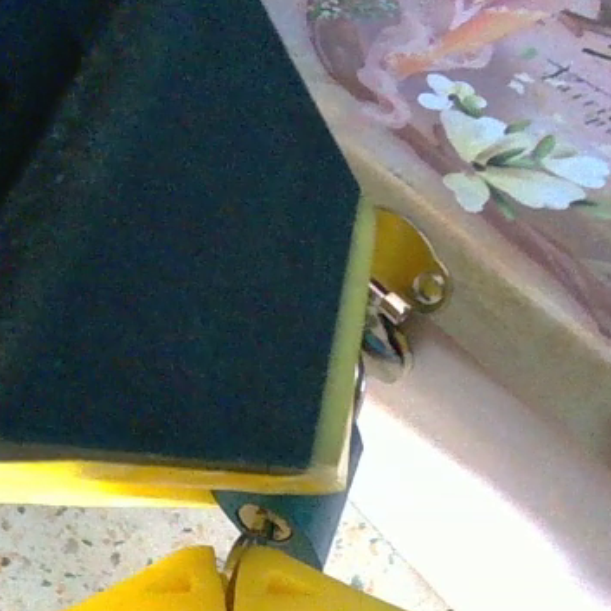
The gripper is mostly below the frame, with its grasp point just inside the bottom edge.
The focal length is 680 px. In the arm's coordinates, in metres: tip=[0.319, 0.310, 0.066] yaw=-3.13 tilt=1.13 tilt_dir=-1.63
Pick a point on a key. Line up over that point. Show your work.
Key: at (236, 559)
Going straight down, the gripper lands at: (232, 587)
Gap right in the image ≈ 0.000 m
Gap up in the image ≈ 0.001 m
Image right, in the arm's axes = (cos(yaw), sin(yaw)) = (cos(-3.13), sin(-3.13)) = (-1.000, -0.012)
Image up, in the arm's axes = (-sin(yaw), cos(yaw)) = (0.012, -1.000)
Move = gap right × image right + gap up × image up = 0.000 × (-1.000, -0.012) + 0.001 × (0.012, -1.000) = (0.000, -0.001) m
New position = tip + move = (0.319, 0.310) + (0.000, -0.001) = (0.319, 0.309) m
Length of the move = √(0.000² + (-0.001)²) = 0.001 m
Lined up before moving (within 0.02 m)? 0.001 < 0.02, so yes
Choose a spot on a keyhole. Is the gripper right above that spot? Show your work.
Keyhole: at (270, 520)
Going straight down, the gripper lands at: (232, 587)
Gap right in the image ≈ 0.005 m
Gap up in the image ≈ 0.008 m
Image right, in the arm's axes = (cos(yaw), sin(yaw)) = (cos(-3.13), sin(-3.13)) = (-1.000, -0.012)
Image up, in the arm's axes = (-sin(yaw), cos(yaw)) = (0.012, -1.000)
Move = gap right × image right + gap up × image up = 0.005 × (-1.000, -0.012) + 0.008 × (0.012, -1.000) = (-0.005, -0.008) m
New position = tip + move = (0.319, 0.310) + (-0.005, -0.008) = (0.314, 0.302) m
Length of the move = √((-0.005)² + (-0.008)²) = 0.009 m
Lined up (within 0.02 m)? 0.009 < 0.02, so yes
